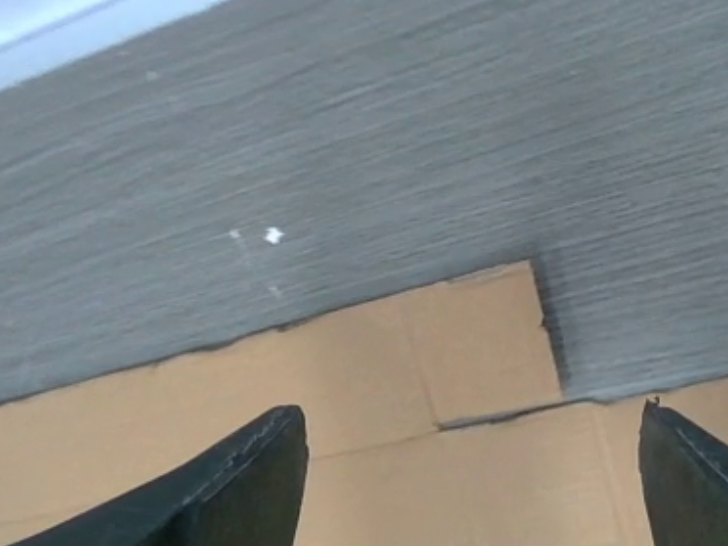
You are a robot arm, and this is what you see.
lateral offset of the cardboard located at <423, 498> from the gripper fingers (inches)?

left by 0.8in

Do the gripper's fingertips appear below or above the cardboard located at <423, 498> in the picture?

above

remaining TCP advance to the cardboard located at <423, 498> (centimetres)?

6.9cm

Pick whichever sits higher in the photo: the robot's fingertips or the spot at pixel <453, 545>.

the robot's fingertips

